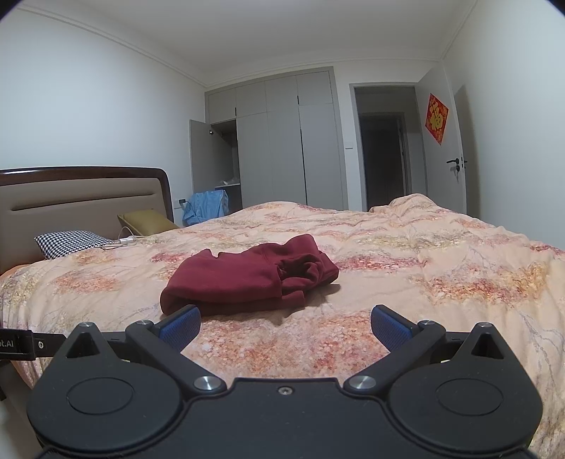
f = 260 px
The point at (280, 323) lies at roughly 0.32 meters from the camera.
The point at (451, 73) lies at roughly 2.16 meters from the camera.
Going straight from the point at (483, 94) to the point at (415, 74) covers 1.10 meters.
From the viewpoint, the point at (483, 94) is farther than the point at (85, 209) by approximately 0.26 meters.
The z-distance from the camera to the point at (123, 150) is 1.97 meters.
